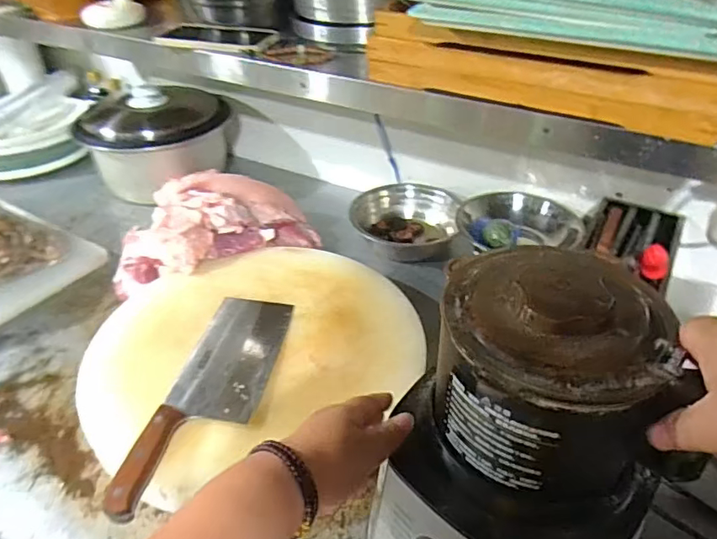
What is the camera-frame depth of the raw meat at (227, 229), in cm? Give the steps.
Opposite edges: (113, 286), (316, 233)
Physical span across the view ~ 34.8 cm
Span in the image = sqrt((316 - 113)**2 + (286 - 233)**2) = 210 px
Focal length ~ 530 px
Distance = focal length * physical span / span in the image = 530 * 34.8 / 210 = 87.8 cm
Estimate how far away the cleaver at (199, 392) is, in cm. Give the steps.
Opposite edges: (265, 301), (127, 522)
Physical span across the view ~ 29.8 cm
Span in the image = sqrt((265 - 127)**2 + (522 - 301)**2) = 261 px
Distance = focal length * physical span / span in the image = 530 * 29.8 / 261 = 60.5 cm
